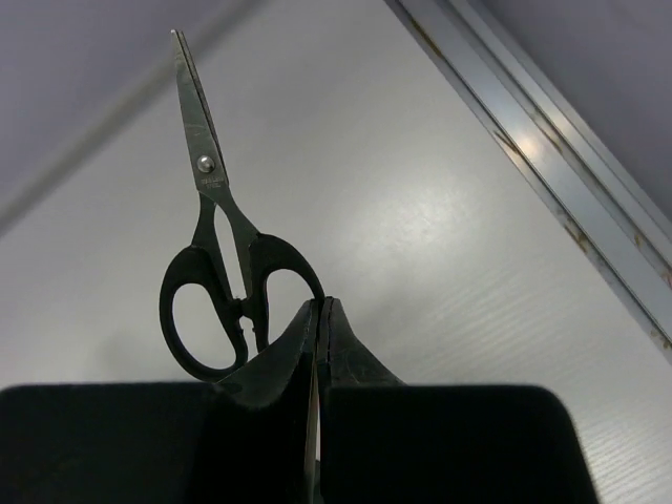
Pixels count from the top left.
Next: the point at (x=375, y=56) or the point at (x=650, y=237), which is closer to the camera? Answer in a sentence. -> Depth-wise, of the point at (x=375, y=56) and the point at (x=650, y=237), the nearer is the point at (x=650, y=237).
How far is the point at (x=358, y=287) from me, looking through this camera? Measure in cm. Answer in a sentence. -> The z-distance from the camera to the point at (x=358, y=287) is 31.2 cm.
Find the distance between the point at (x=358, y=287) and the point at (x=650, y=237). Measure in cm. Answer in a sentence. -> The point at (x=650, y=237) lies at a distance from the point at (x=358, y=287) of about 20.1 cm.
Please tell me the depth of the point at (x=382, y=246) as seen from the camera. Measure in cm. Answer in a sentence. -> In camera coordinates, the point at (x=382, y=246) has a depth of 30.9 cm.
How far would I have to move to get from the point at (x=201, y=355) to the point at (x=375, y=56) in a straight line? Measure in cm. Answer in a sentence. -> A straight line from the point at (x=201, y=355) to the point at (x=375, y=56) would be 27.9 cm long.
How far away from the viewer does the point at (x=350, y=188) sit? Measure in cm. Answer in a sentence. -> The camera sees the point at (x=350, y=188) at a depth of 32.0 cm.
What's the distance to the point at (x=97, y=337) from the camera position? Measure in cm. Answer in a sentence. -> In camera coordinates, the point at (x=97, y=337) has a depth of 37.5 cm.
